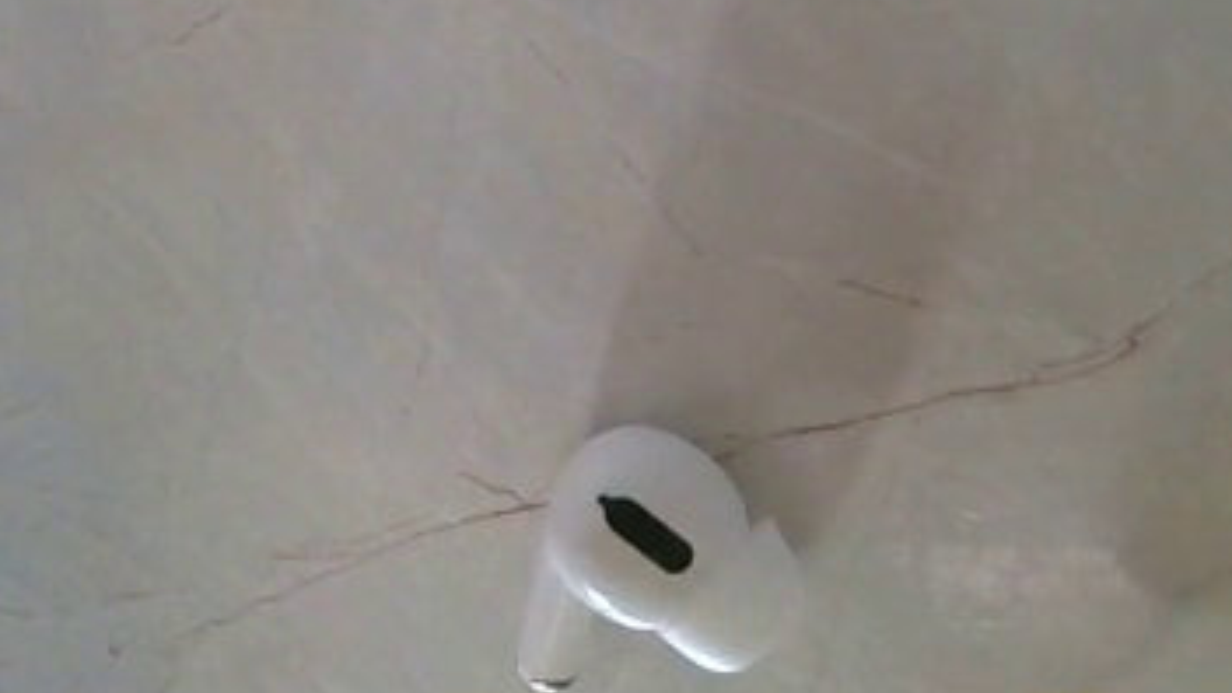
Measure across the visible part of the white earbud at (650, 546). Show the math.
Real size ≈ 1.8 cm
Endpoints: (637, 429), (661, 638)
Size in the image = √((661 − 637)² + (638 − 429)²) = 210 px
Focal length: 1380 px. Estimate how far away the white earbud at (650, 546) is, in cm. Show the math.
Depth = focal length × real size / size in the image = 1380 × 1.8 / 210 = 11.8 cm
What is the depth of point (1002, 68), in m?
0.094
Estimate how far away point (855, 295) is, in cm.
10.6
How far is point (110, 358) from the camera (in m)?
0.151
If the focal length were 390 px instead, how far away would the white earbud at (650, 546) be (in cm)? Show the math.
Depth = focal length × real size / size in the image = 390 × 1.8 / 210 = 3.3 cm
